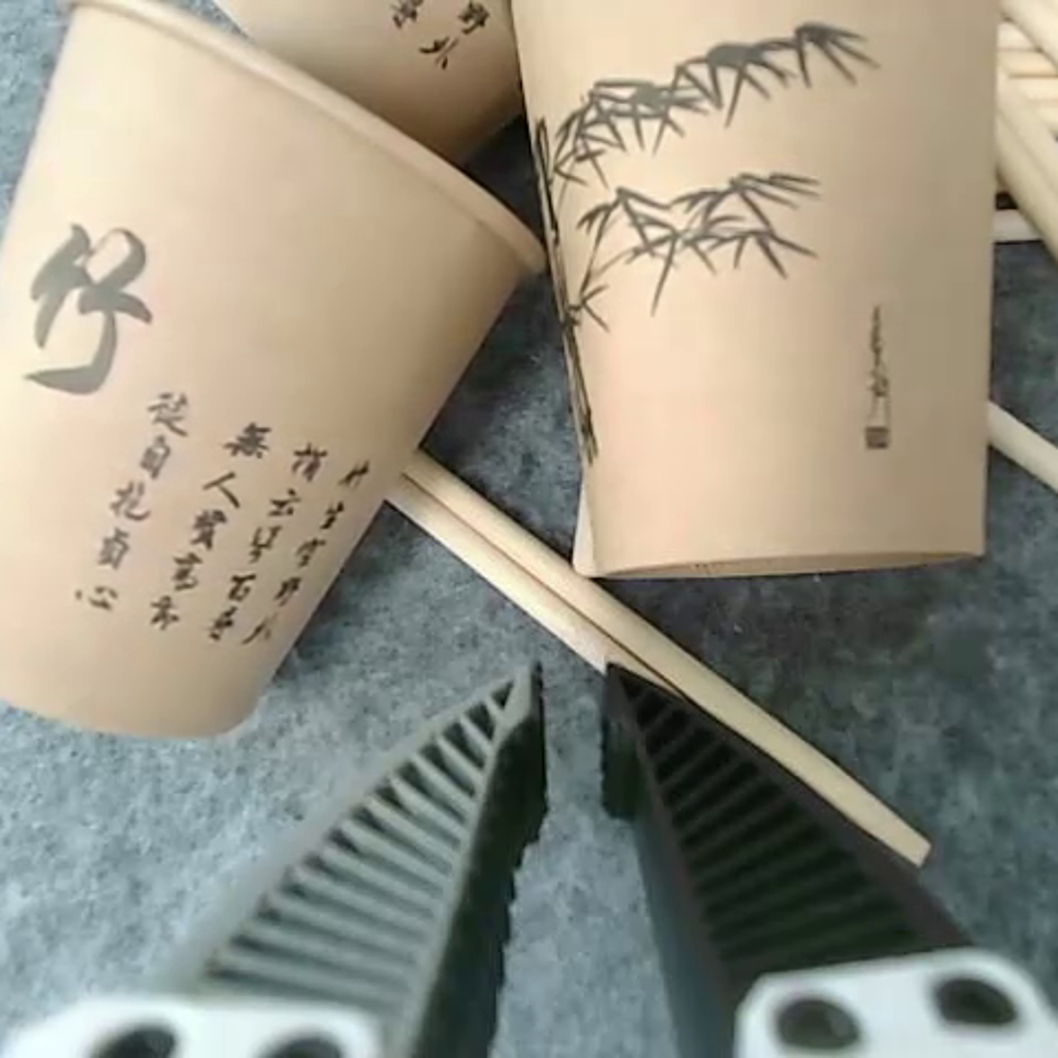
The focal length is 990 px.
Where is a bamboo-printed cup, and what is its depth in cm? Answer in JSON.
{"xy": [772, 289], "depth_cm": 11.5}
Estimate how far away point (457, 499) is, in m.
0.173
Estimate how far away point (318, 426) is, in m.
0.133
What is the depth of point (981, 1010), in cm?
7.4
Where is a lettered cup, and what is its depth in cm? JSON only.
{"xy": [190, 422], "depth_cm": 12.5}
